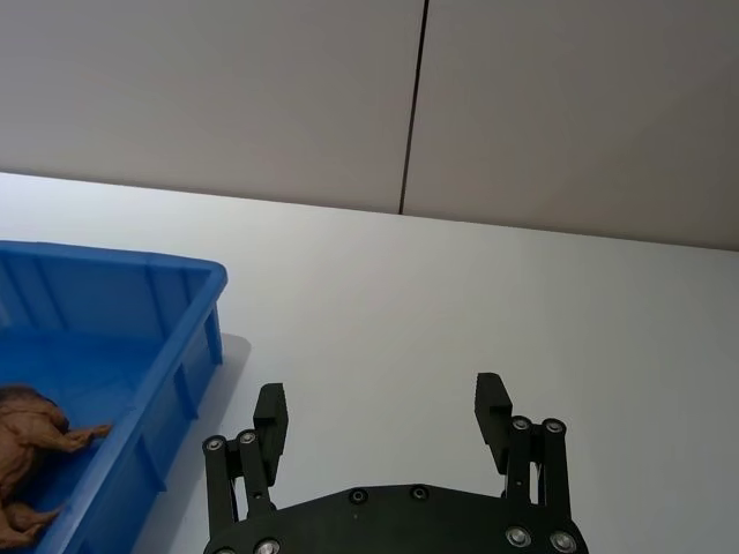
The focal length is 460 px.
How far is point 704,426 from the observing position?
306mm

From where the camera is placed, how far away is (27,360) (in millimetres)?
309

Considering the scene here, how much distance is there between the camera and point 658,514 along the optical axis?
253mm

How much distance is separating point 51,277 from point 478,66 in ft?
1.32

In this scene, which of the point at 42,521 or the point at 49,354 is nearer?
the point at 42,521

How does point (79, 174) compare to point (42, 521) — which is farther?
point (79, 174)

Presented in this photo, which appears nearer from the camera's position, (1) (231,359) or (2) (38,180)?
(1) (231,359)

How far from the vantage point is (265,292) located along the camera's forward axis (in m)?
0.39

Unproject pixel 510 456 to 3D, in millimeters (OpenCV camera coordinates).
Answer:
(45, 56, 142)

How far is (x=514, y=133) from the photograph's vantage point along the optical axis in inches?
18.48

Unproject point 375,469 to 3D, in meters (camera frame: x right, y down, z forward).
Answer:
(0.005, 0.112, 0.264)

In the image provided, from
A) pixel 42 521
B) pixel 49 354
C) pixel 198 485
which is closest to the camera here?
pixel 42 521

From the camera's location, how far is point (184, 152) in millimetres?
523

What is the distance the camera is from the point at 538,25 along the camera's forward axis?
0.41 meters

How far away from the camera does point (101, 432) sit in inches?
10.02

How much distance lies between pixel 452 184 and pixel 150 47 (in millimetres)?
346

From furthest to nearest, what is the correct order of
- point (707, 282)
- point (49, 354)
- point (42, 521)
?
1. point (707, 282)
2. point (49, 354)
3. point (42, 521)

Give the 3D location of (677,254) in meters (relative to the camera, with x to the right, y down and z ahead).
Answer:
(0.337, -0.025, 0.491)

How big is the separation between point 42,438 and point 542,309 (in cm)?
36.4

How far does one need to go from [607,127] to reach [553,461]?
0.42 metres

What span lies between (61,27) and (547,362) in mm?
564

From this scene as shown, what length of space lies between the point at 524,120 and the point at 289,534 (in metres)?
0.46

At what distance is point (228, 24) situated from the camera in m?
0.44
